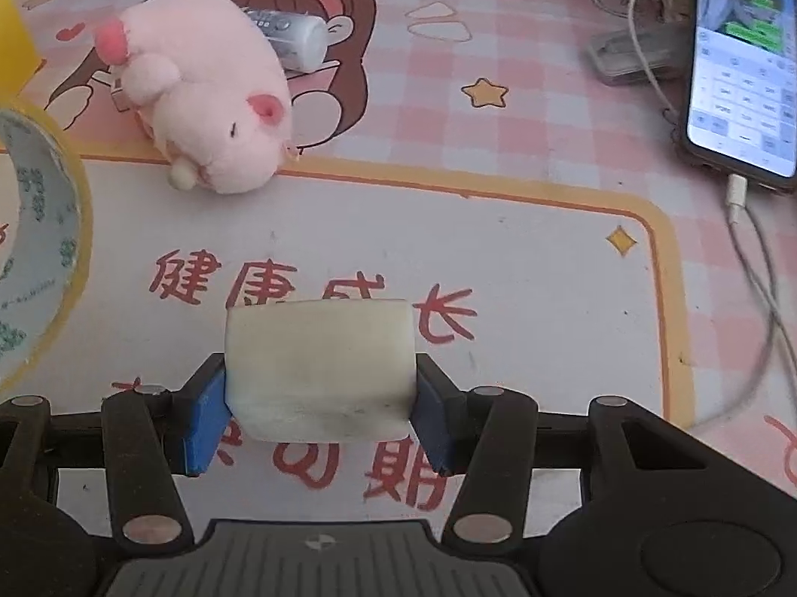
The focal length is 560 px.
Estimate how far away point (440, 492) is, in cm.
17.5
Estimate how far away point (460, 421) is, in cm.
9.7
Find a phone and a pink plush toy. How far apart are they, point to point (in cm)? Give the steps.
Phone: pixel (739, 123), depth ≈ 22.5 cm
Pink plush toy: pixel (203, 79), depth ≈ 23.2 cm
Gap across the image ≈ 26.6 cm
Depth gap = 23.2 - 22.5 = 0.7 cm
Distance = sqrt(gap across the image^2 + depth gap^2) = sqrt(26.6^2 + 0.7^2) = 26.6 cm
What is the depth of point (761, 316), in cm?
19.2
